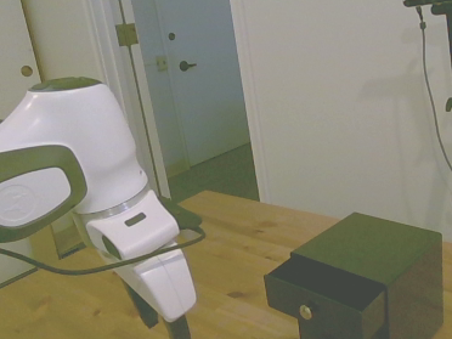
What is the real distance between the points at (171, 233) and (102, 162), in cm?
10.0
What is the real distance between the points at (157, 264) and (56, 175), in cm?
13.0
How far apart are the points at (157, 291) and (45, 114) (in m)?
0.20
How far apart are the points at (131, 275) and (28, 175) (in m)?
0.18
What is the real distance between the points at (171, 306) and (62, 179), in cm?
16.8
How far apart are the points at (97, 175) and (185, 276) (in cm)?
13.6
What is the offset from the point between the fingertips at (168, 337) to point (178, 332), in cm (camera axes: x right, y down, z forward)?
2.5, -3.0, -5.9
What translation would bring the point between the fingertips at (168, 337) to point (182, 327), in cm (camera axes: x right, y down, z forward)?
3.0, -3.5, -5.6
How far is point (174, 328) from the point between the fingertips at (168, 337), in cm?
7.8
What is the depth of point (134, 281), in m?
0.54
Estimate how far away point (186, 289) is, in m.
0.50
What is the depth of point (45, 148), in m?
0.44
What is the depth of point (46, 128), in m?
0.45
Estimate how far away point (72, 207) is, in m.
0.46
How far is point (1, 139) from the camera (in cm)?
43.1
